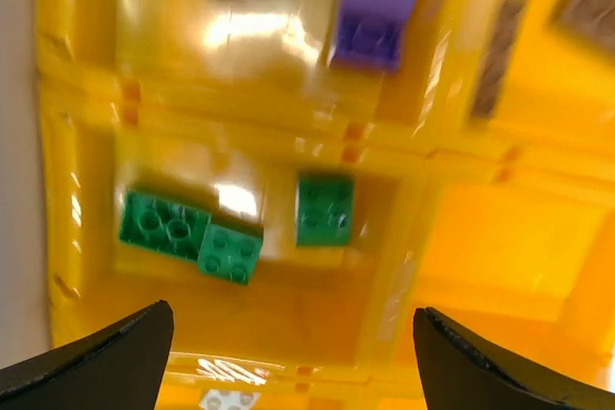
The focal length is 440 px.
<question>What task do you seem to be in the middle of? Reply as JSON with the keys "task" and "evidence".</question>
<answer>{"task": "probably sorting or picking toy bricks by color", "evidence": "toy bricks sit in separate compartments of a yellow-orange container below the gripper"}</answer>
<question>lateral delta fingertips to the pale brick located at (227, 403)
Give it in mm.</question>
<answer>50 millimeters to the left.</answer>
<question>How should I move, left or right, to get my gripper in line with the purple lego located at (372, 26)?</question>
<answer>Right.</answer>
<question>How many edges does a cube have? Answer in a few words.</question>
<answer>Twelve edges.</answer>
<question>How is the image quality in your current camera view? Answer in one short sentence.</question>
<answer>The image is bright but somewhat blurry, with shiny glare spots on the plastic.</answer>
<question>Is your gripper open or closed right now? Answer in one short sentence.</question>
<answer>The gripper is open, with a wide gap between its two black fingers.</answer>
